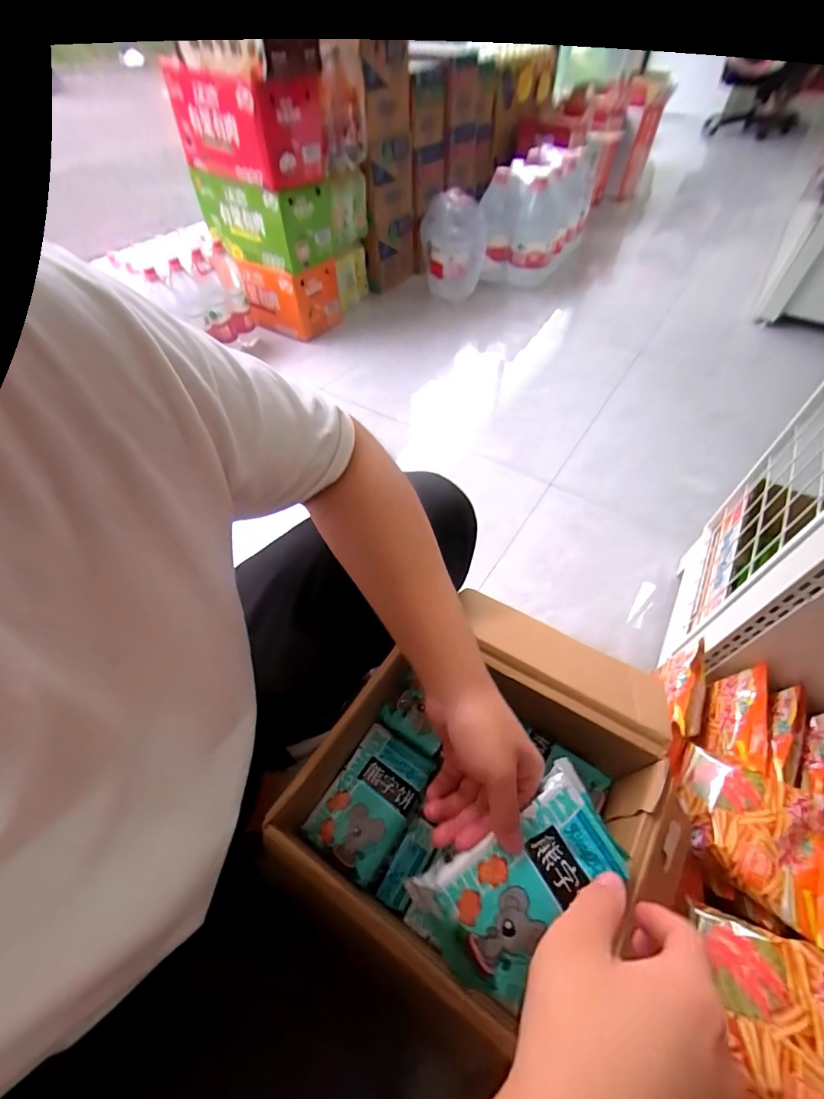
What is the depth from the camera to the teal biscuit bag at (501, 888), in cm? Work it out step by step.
Edges: (446, 963), (608, 830)
Real size across the view ~ 15.6 cm
Size in pixels = sqrt((608 - 446)**2 + (963 - 830)**2) = 210 px
Focal length ~ 430 px
Distance from the camera = focal length * real size / size in pixels = 430 * 15.6 / 210 = 31.9 cm
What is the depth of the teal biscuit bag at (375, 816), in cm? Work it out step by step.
Edges: (411, 748), (331, 862)
Real size across the view ~ 15.4 cm
Size in pixels = sqrt((411 - 331)**2 + (862 - 748)**2) = 139 px
Distance from the camera = focal length * real size / size in pixels = 430 * 15.4 / 139 = 47.6 cm
